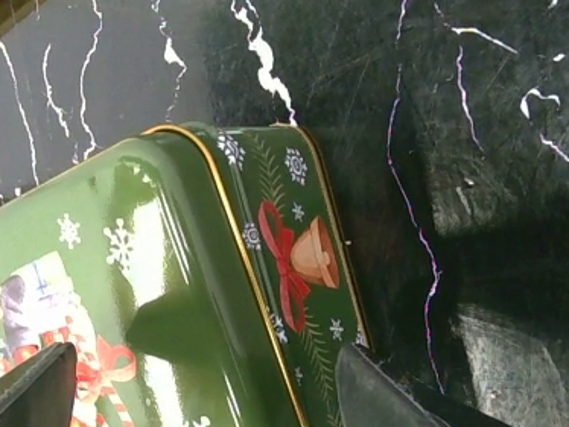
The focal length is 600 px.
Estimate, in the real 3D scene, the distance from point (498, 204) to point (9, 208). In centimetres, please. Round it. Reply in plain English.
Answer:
I'd say 13 centimetres.
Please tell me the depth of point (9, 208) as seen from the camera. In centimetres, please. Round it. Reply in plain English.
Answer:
About 16 centimetres.
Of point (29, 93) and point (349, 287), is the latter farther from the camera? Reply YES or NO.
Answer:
NO.
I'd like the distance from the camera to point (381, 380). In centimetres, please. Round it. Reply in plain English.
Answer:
Close to 11 centimetres.
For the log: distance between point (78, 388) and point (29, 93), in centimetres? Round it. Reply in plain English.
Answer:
I get 17 centimetres.
